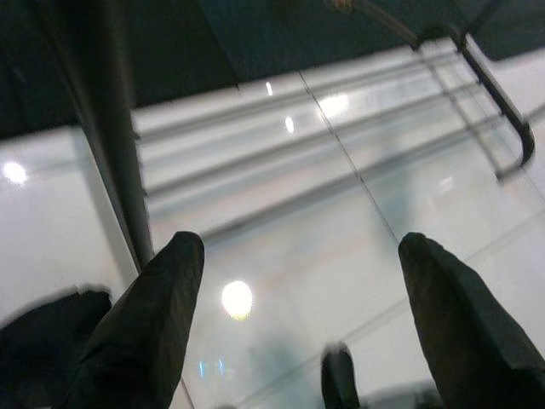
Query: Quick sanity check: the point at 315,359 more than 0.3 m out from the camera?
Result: yes
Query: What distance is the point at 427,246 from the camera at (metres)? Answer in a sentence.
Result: Relative to the camera, the point at 427,246 sits at a depth of 0.092 m.
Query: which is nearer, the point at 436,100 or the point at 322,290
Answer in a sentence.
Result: Of the point at 436,100 and the point at 322,290, the lower depth value goes to the point at 322,290.
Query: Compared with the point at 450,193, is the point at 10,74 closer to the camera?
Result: yes
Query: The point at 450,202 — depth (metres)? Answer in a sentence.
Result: The point at 450,202 lies at roughly 0.849 m from the camera.
